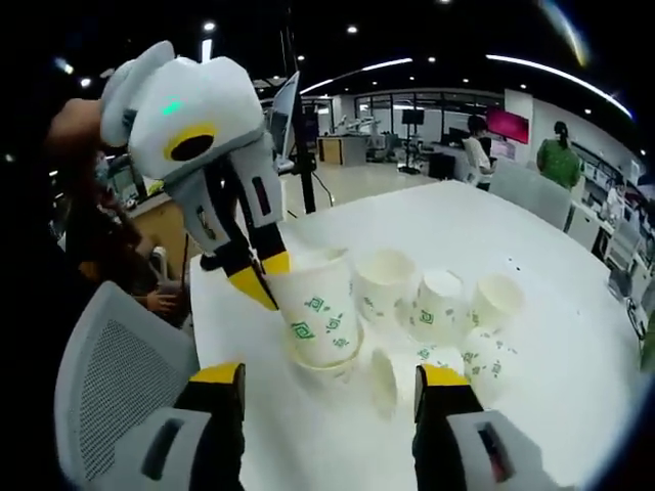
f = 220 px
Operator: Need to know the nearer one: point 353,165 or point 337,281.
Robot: Point 337,281 is the nearer one.
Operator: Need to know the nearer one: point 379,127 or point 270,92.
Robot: Point 270,92 is the nearer one.
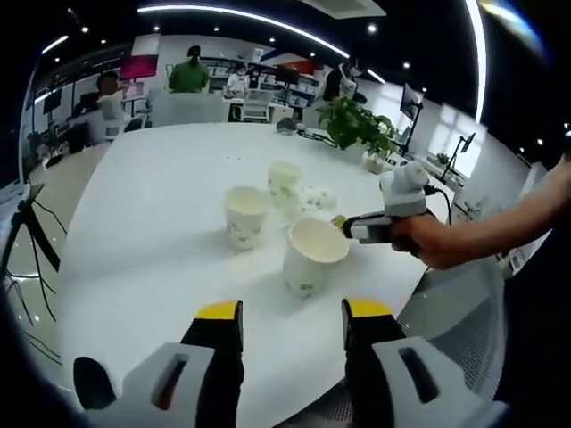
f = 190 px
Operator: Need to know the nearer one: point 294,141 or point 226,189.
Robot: Point 226,189 is the nearer one.
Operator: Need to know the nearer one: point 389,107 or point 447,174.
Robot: Point 447,174 is the nearer one.
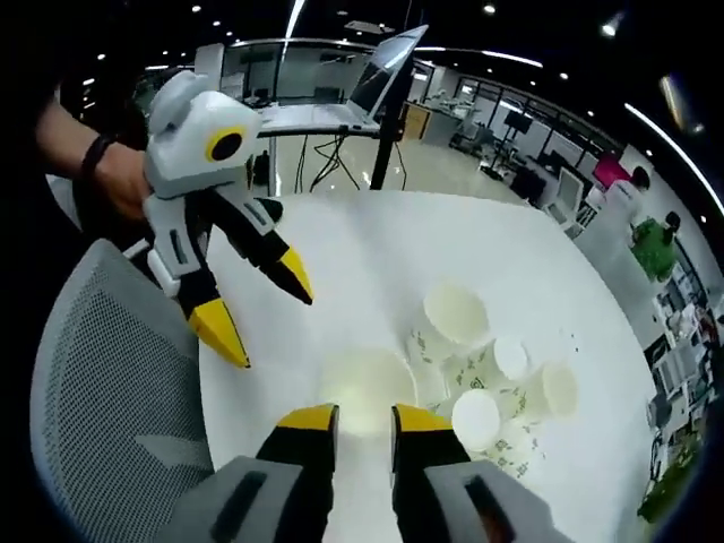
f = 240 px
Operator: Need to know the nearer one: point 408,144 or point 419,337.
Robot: Point 419,337 is the nearer one.
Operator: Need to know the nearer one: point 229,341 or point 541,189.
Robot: Point 229,341 is the nearer one.
